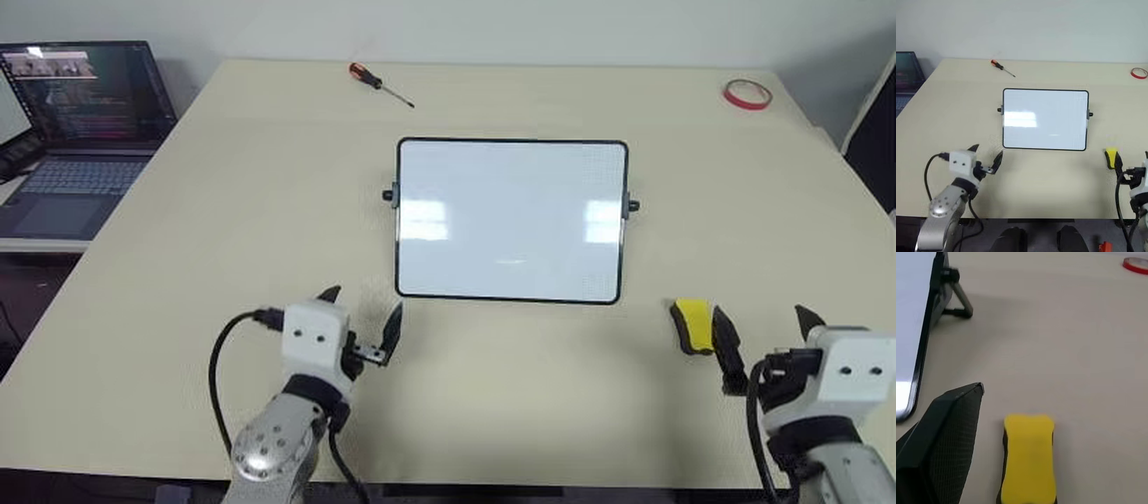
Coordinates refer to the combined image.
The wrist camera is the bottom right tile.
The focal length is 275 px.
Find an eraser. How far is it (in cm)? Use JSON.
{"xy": [1026, 465], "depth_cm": 17.0}
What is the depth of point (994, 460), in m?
0.19
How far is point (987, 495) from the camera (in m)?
0.17
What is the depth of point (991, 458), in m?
0.19
